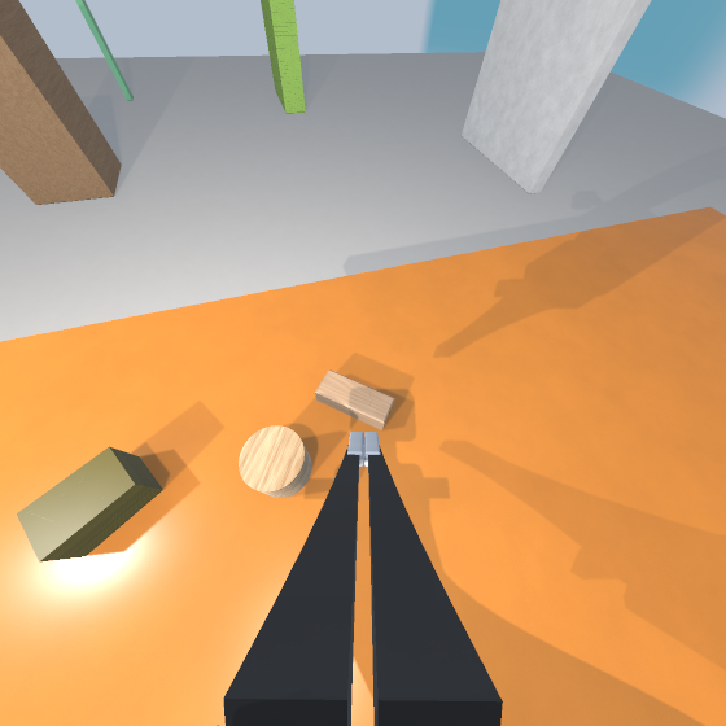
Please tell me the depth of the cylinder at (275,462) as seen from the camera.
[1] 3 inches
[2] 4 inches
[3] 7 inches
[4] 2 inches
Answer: [3]
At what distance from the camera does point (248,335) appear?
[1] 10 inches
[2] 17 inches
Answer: [1]
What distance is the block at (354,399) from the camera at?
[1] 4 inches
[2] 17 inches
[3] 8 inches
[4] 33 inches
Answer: [3]
